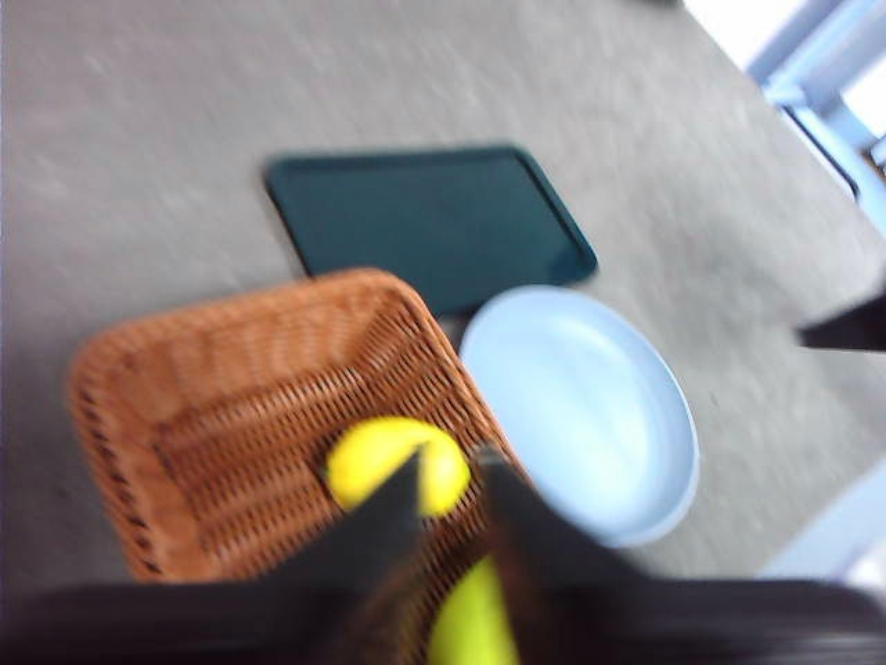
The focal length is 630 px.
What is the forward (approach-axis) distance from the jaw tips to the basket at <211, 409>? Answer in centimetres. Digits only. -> 20.6
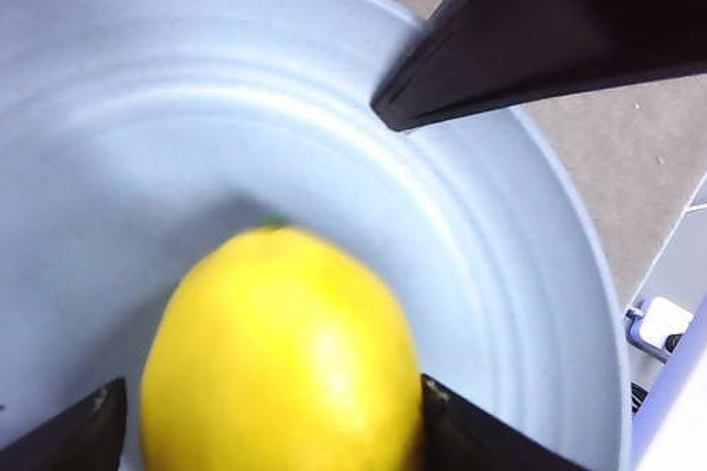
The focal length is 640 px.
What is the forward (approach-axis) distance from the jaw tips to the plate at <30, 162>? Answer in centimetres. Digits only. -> 4.1
